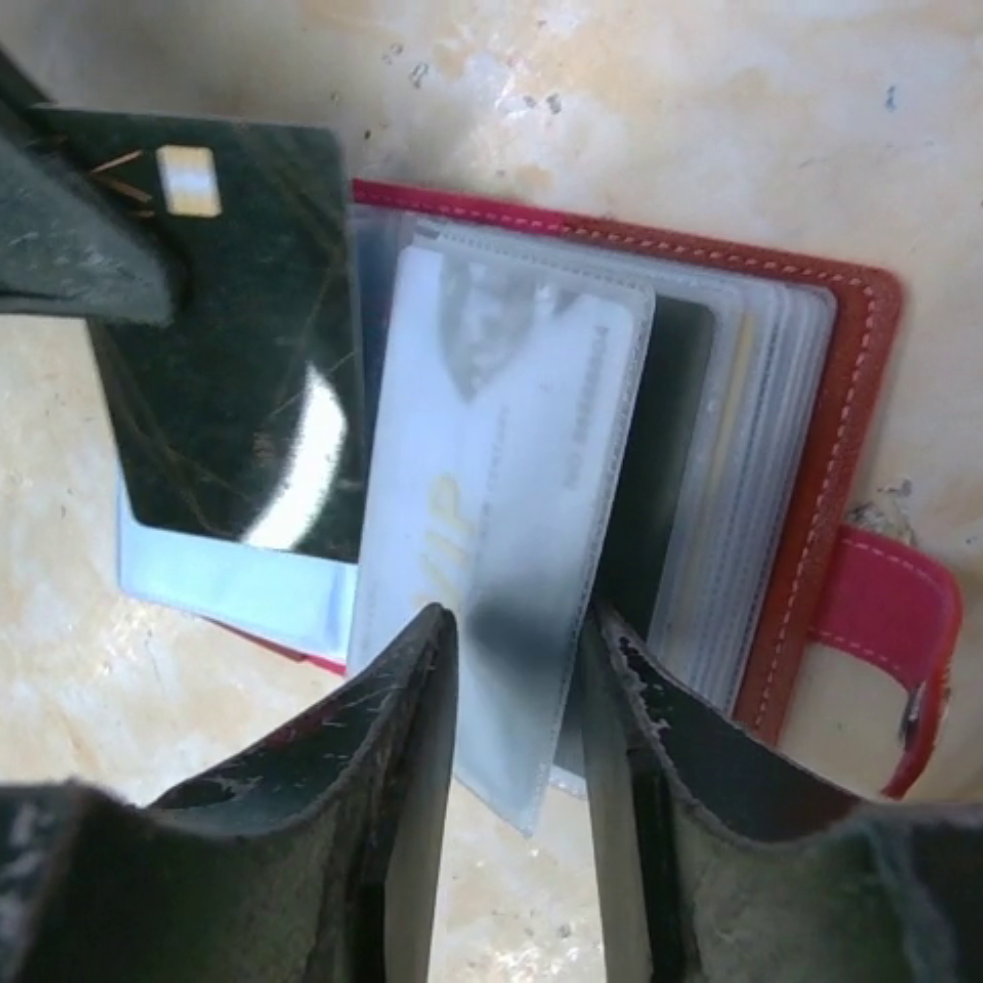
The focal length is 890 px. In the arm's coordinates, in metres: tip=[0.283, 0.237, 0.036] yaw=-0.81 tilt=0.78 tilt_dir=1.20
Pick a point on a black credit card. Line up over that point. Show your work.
Black credit card: at (238, 351)
Going straight down, the gripper lands at: (519, 619)
Error right in the picture ≈ -0.057 m
Error up in the picture ≈ 0.045 m
Picture right, in the arm's axes = (cos(yaw), sin(yaw)) = (cos(-0.81), sin(-0.81)) = (0.689, -0.724)
Picture up, in the arm's axes = (-sin(yaw), cos(yaw)) = (0.724, 0.689)
Move = error right × picture right + error up × picture up = -0.057 × (0.689, -0.724) + 0.045 × (0.724, 0.689) = (-0.007, 0.072) m
Target = tip + move = (0.283, 0.237) + (-0.007, 0.072) = (0.276, 0.309) m
Distance to move = √((-0.007)² + 0.072²) = 0.072 m
Already lined up (within 0.02 m)? 0.072 ≥ 0.02, so no
